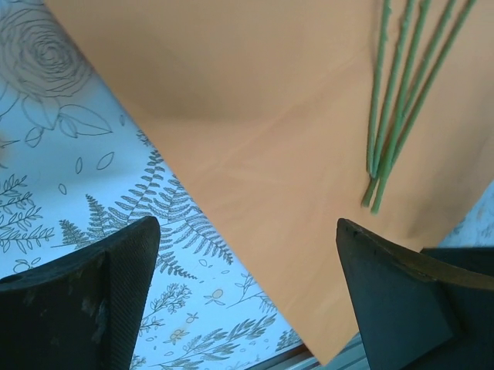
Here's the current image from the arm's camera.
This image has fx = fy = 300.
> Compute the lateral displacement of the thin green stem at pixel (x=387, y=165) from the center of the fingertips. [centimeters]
Right: 13.1 centimeters
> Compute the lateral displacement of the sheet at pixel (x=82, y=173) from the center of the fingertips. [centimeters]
Left: 9.0 centimeters
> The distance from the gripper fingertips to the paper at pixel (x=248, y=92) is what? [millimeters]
Roughly 93 millimeters
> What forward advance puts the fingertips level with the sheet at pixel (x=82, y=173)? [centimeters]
Roughly 2.8 centimeters
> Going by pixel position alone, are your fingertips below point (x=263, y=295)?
No
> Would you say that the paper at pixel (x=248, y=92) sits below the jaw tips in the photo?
No
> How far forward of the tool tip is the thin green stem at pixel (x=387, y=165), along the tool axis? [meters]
Roughly 0.115 meters
